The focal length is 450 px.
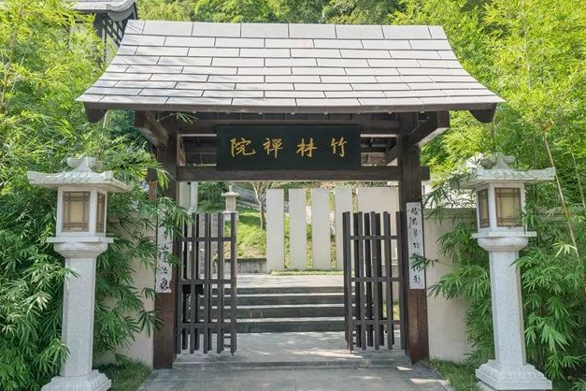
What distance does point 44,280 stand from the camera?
10.7 ft

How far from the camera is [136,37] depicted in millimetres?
4803

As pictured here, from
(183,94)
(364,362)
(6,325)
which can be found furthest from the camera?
(364,362)

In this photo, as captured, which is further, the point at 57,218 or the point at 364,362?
the point at 364,362

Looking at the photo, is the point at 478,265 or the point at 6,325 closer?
the point at 6,325

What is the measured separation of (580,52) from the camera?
4.17 meters

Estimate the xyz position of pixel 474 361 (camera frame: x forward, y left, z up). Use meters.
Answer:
(4.34, -1.73, -1.58)

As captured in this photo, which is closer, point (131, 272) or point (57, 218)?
point (57, 218)

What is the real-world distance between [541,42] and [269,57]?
256cm

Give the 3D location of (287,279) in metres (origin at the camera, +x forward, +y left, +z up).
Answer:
(8.50, 0.10, -1.56)

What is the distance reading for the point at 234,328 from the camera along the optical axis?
467 cm

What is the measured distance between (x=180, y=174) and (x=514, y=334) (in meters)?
3.30

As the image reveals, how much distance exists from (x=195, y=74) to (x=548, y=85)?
123 inches

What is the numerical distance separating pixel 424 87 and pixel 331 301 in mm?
3801

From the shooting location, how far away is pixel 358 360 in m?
4.49

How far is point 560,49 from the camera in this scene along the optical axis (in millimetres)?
4103

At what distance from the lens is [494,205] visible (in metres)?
3.71

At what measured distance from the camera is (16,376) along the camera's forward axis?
10.6ft

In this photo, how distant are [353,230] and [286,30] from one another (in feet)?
7.97

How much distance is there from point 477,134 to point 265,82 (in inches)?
82.4

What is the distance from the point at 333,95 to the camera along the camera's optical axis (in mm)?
3909

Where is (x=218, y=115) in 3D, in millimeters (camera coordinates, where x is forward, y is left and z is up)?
(4600, 763, 818)

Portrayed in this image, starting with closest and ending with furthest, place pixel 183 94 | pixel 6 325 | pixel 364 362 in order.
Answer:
pixel 6 325
pixel 183 94
pixel 364 362
